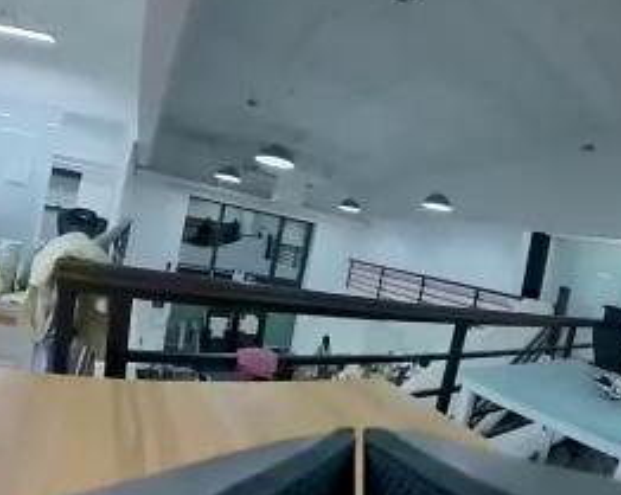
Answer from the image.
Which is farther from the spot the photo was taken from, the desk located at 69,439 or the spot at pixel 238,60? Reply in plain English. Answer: The spot at pixel 238,60 is farther.
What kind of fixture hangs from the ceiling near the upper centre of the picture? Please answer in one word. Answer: Lamp
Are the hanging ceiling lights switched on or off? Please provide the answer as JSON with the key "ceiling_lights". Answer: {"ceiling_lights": "on"}
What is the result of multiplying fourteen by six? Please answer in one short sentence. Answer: Fourteen multiplied by six is eighty-four.
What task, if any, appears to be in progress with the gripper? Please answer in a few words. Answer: None evident; gripper holds nothing visible
